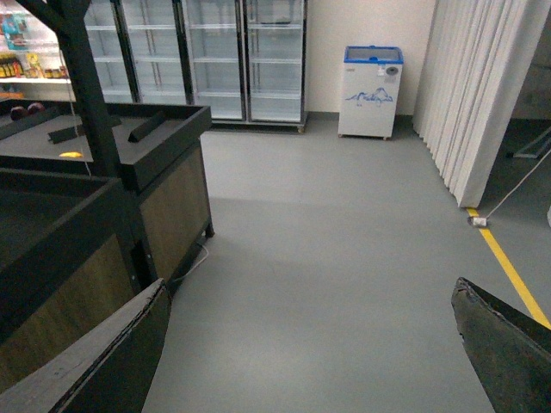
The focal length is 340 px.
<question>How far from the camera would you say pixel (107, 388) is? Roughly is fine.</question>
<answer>73 millimetres</answer>
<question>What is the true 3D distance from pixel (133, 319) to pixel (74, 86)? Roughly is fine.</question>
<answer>937 millimetres</answer>
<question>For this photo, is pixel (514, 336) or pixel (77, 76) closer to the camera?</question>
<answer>Pixel (514, 336)</answer>
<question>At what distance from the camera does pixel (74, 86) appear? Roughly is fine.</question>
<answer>828 millimetres</answer>
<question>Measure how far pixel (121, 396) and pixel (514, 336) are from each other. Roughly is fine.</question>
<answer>91 millimetres</answer>
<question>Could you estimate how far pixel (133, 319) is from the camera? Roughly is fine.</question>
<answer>80 millimetres</answer>
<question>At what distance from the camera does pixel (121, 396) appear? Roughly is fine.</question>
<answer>80 millimetres</answer>
